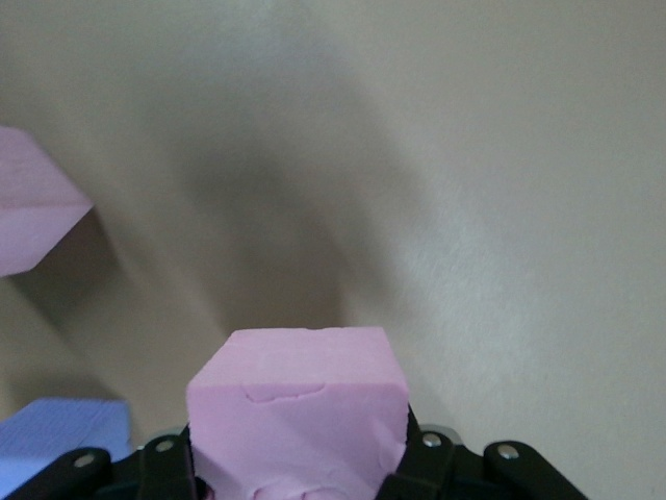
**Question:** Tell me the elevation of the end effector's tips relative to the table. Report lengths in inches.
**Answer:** 2.8 inches

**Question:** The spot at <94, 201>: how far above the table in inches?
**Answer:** 0.0 inches

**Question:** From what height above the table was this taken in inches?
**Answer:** 8.9 inches

